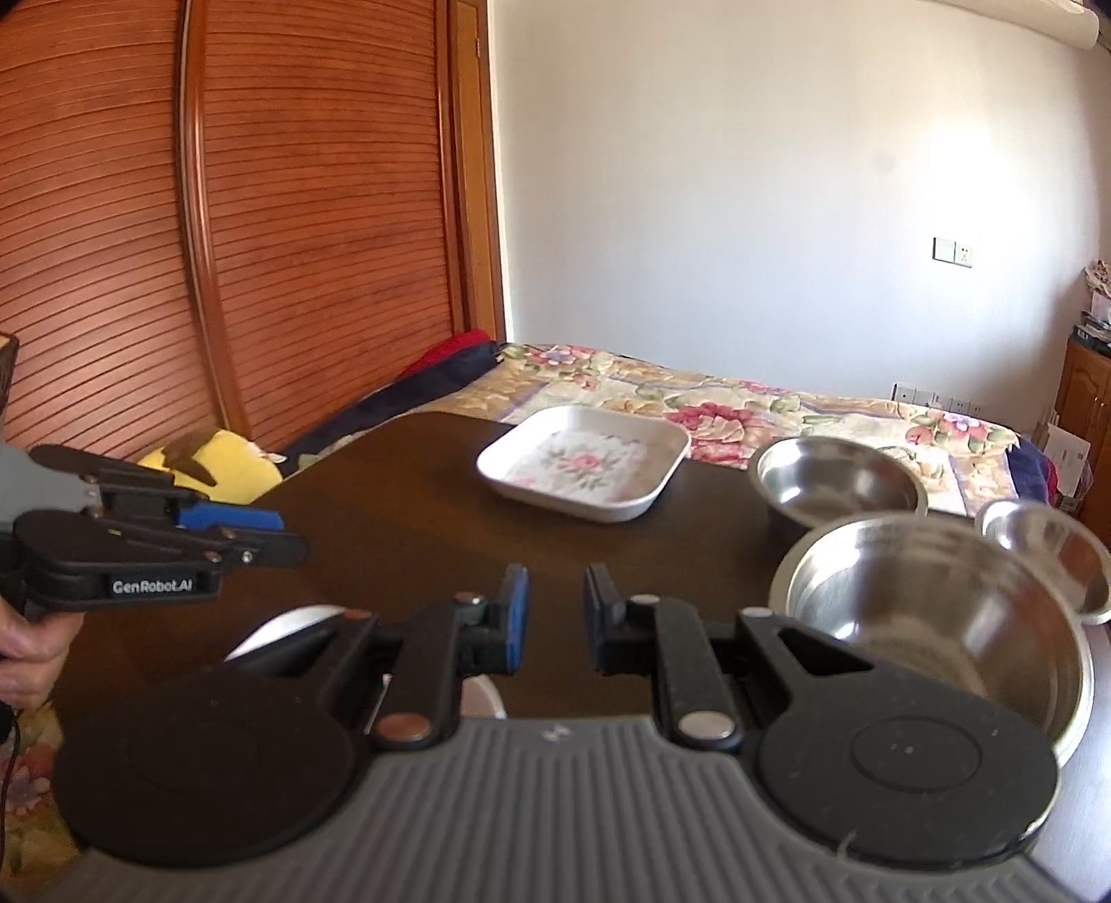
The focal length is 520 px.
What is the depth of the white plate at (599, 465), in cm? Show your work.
Real size ≈ 14.7 cm
Edge pixels: (489, 445), (669, 477)
Apparent size = √((669 − 489)² + (477 − 445)²) = 183 px
Depth = focal length × real size / apparent size = 520 × 14.7 / 183 = 41.8 cm
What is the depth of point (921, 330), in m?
1.55
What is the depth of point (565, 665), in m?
0.25
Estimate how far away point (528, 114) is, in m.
1.91
